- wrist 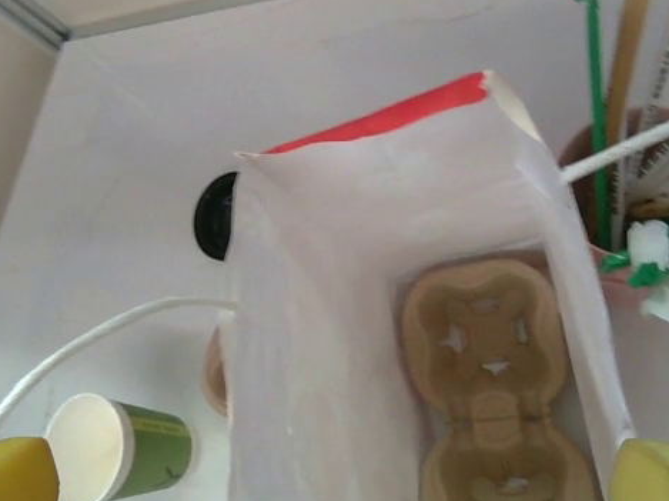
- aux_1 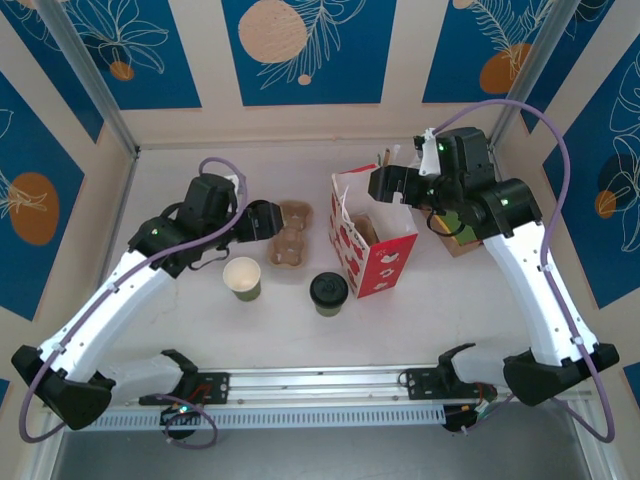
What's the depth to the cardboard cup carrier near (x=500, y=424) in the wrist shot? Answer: 374 mm
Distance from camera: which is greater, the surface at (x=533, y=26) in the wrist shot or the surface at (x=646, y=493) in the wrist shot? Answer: the surface at (x=533, y=26) in the wrist shot
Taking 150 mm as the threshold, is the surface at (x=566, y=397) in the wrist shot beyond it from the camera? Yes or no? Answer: yes
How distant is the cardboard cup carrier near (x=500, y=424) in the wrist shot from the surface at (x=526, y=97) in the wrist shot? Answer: 274 mm
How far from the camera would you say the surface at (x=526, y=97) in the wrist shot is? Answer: 481 mm
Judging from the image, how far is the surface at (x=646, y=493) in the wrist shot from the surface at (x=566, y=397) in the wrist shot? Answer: 308 mm
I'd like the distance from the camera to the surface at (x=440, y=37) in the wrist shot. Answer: 540 mm
